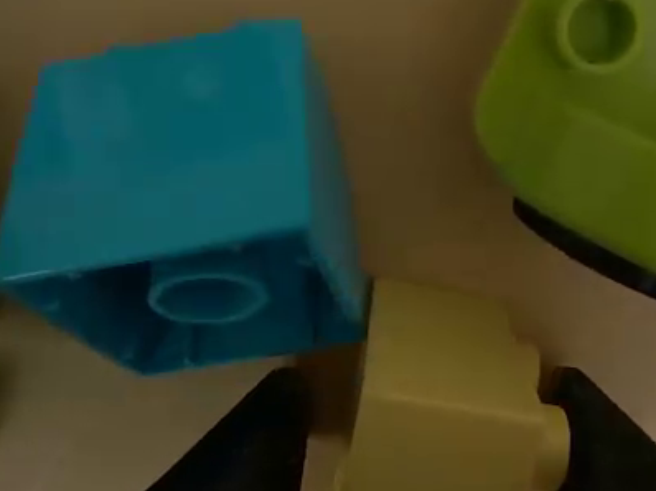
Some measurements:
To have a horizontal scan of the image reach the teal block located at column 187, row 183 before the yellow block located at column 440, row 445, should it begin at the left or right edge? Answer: left
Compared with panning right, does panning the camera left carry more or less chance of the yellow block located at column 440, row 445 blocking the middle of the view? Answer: less
